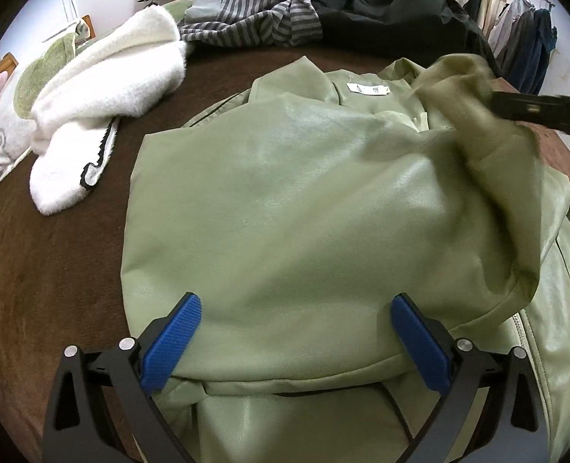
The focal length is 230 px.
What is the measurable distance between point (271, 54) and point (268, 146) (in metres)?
0.32

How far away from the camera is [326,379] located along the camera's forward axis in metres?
0.09

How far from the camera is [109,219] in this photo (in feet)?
0.55

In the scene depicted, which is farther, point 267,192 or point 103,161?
point 103,161

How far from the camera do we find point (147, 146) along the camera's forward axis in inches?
6.82

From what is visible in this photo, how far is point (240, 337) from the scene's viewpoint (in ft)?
0.34

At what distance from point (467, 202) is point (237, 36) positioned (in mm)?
443

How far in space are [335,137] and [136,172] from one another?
0.15 meters

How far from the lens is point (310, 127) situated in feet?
0.46

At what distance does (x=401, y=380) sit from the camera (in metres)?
0.09

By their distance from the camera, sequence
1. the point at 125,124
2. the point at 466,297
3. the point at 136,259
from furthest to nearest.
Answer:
the point at 125,124, the point at 136,259, the point at 466,297

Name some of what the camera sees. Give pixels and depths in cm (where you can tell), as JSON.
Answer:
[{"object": "large olive-green jacket", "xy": [311, 215], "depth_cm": 12.1}, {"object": "raised sleeve", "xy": [481, 131]}, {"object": "white fleece garment", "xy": [102, 105]}]

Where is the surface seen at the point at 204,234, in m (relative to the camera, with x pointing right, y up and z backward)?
(-0.045, -0.002, -0.125)

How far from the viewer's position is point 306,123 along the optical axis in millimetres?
141

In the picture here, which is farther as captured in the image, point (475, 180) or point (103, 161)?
point (103, 161)

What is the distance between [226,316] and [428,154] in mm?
152

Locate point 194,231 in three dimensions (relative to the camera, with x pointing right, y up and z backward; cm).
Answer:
(-5.1, 0.0, -12.5)

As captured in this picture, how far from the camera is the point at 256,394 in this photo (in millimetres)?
92
